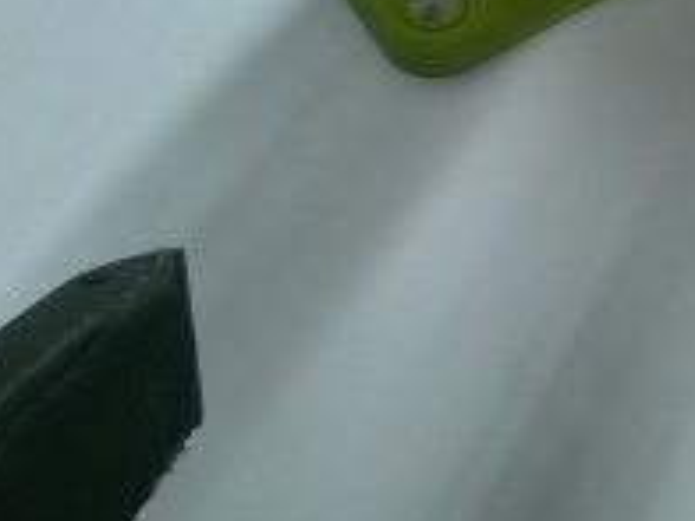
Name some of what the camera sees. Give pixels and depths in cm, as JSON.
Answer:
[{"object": "white table", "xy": [640, 334], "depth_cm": 17.0}]

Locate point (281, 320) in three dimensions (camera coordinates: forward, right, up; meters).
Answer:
(0.184, -0.014, -0.014)

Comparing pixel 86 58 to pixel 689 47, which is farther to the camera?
pixel 86 58

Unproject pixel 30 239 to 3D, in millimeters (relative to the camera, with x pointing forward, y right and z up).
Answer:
(201, -74, 5)

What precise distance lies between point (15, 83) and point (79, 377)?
16.9 cm

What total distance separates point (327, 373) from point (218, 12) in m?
0.11

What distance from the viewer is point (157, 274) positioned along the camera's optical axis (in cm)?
8.4

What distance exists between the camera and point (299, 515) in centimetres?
16.8

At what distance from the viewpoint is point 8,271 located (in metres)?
0.20

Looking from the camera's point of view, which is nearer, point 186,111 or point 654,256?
point 654,256

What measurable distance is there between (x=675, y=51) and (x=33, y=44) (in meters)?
0.17

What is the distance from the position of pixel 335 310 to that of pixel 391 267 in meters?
0.02

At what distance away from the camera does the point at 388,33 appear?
198 mm

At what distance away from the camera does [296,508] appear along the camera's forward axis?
168 mm

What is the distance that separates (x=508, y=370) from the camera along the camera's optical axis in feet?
0.56

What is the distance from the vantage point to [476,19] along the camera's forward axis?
0.636 ft

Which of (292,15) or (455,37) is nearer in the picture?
(455,37)

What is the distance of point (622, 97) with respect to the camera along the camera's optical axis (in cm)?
19.2
